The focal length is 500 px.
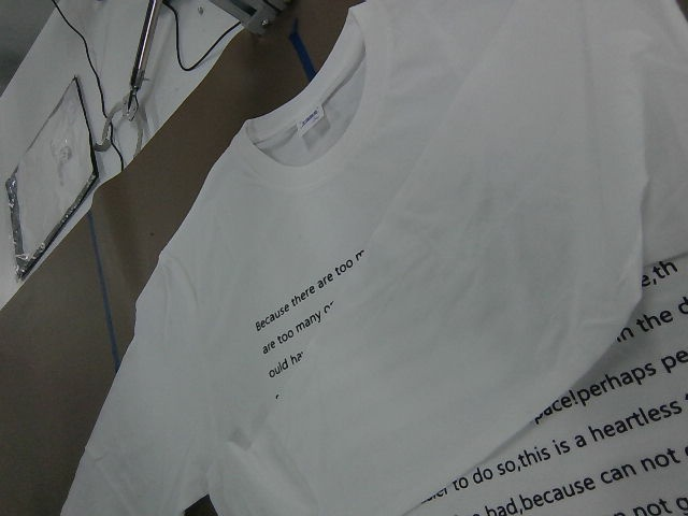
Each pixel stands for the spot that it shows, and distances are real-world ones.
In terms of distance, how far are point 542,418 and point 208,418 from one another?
32.4cm

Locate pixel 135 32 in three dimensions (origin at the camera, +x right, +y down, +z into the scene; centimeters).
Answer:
(-37.1, -39.7, 87.9)

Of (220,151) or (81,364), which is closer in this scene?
(220,151)

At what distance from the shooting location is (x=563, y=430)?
0.300 m

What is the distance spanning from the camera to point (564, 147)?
0.316 m

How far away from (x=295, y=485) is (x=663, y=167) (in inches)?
13.83

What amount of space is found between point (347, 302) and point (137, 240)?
0.334 metres

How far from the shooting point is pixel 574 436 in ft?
0.970

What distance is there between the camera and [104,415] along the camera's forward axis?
607 mm

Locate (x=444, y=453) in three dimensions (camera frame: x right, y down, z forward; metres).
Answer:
(0.068, 0.135, 0.342)

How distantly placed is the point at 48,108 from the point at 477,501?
1.139 m

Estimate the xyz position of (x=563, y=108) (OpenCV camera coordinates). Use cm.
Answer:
(14.1, -9.6, 32.0)

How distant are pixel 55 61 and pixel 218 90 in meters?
0.757

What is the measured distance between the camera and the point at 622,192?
28.5 cm

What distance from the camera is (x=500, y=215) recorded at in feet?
1.112

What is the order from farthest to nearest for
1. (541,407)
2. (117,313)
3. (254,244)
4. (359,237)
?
(117,313) → (254,244) → (359,237) → (541,407)

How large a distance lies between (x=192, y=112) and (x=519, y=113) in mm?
381

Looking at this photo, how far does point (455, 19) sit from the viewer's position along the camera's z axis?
381 mm

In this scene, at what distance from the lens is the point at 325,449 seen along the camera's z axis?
40.2 cm

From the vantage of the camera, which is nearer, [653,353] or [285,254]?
[653,353]

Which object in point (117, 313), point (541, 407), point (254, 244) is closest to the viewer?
point (541, 407)

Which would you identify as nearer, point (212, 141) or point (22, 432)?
point (212, 141)

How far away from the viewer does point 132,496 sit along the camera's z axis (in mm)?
554
